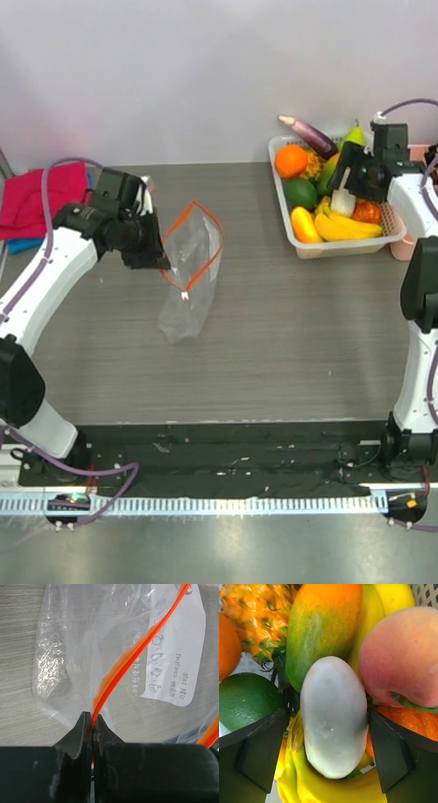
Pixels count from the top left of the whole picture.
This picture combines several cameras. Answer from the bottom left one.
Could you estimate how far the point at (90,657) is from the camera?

31.8cm

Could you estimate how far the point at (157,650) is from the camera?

38.1cm

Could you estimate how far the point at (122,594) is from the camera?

30.5cm

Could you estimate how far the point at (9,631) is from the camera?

24.5cm

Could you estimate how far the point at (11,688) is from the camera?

27.3cm

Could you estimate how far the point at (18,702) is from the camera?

28.5cm

